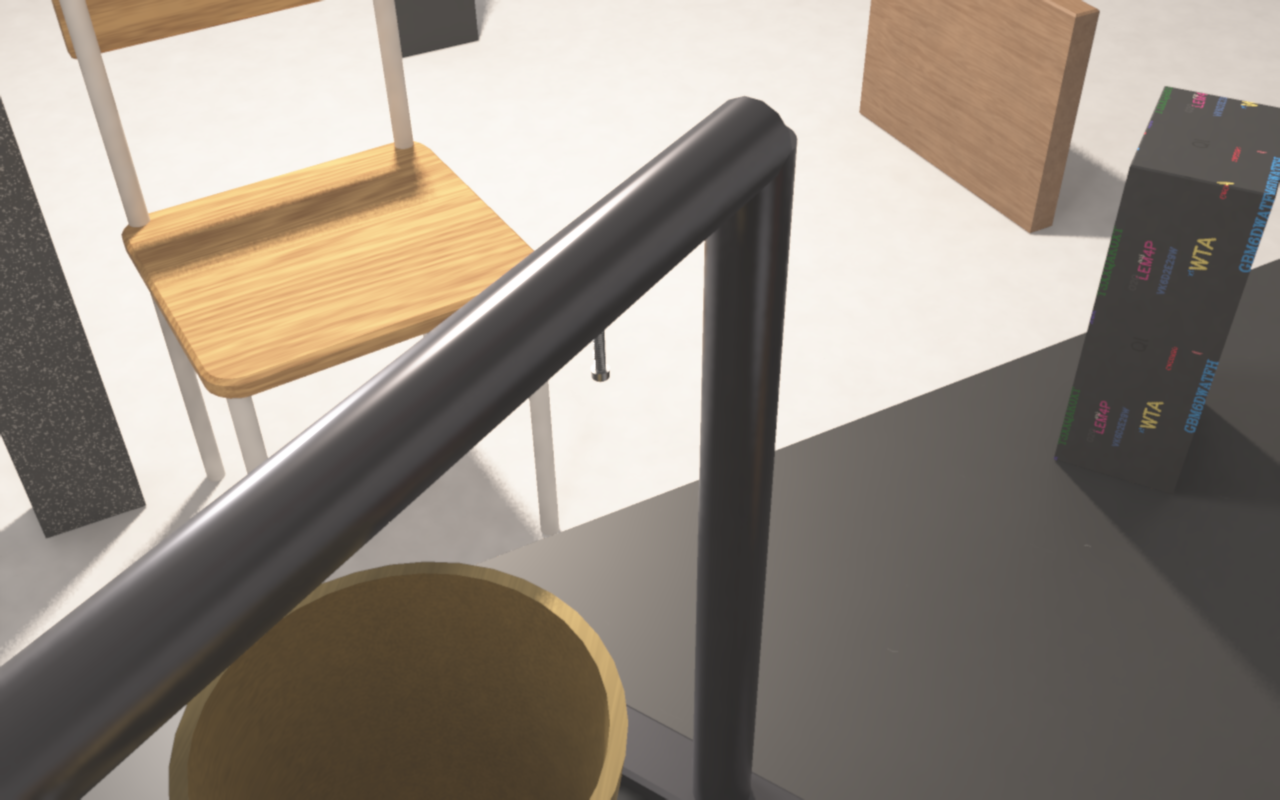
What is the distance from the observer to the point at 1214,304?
600 mm

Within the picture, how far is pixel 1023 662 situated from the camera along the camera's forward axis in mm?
591

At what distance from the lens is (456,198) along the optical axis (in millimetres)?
1753

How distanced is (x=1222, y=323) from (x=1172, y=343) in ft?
0.083

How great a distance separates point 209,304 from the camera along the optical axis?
1.572m

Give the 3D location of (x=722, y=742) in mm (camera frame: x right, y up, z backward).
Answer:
(31, -129, -489)

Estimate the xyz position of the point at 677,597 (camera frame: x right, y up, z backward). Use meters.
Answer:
(0.018, -0.095, -0.623)

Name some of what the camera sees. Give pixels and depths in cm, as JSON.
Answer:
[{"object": "box", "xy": [1171, 284], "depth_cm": 60.4}]

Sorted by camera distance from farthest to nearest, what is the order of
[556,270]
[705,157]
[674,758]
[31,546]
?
[31,546]
[674,758]
[705,157]
[556,270]

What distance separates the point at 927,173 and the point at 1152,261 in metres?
2.155

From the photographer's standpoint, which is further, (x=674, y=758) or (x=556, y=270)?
(x=674, y=758)

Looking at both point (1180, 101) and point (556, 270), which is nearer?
point (556, 270)

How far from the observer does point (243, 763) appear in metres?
0.233

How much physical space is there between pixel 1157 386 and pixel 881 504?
5.77 inches

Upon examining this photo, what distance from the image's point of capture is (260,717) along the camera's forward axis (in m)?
0.237

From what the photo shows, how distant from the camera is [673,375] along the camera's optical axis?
2189 millimetres

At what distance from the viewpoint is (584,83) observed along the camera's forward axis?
302.2 centimetres

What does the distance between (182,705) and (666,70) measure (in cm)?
298.0
